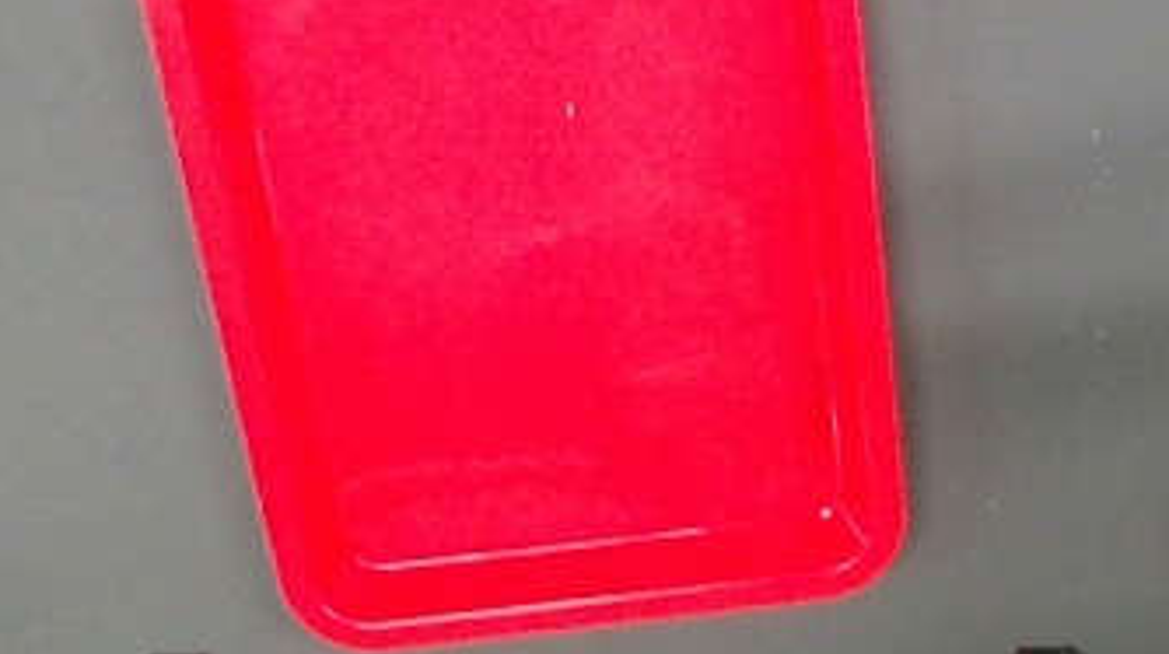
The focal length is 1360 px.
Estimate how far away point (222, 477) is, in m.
0.59
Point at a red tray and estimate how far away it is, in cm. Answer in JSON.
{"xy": [512, 75], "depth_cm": 54.1}
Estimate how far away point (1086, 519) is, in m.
0.60
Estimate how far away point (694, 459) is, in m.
0.58
